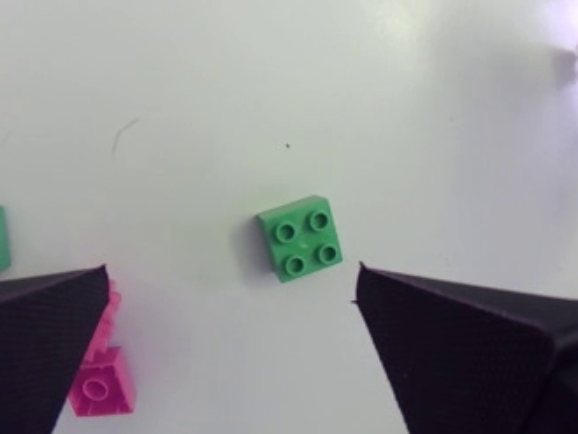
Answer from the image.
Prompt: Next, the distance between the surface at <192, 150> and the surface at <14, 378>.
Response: Just about 13.9 cm.

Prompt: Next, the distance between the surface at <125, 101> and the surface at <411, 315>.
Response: Just about 15.5 cm.

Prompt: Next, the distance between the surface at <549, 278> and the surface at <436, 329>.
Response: Just about 24.3 cm.

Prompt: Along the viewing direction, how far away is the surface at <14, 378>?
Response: That's 5.9 cm.

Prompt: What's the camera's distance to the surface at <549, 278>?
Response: 25.3 cm, roughly.

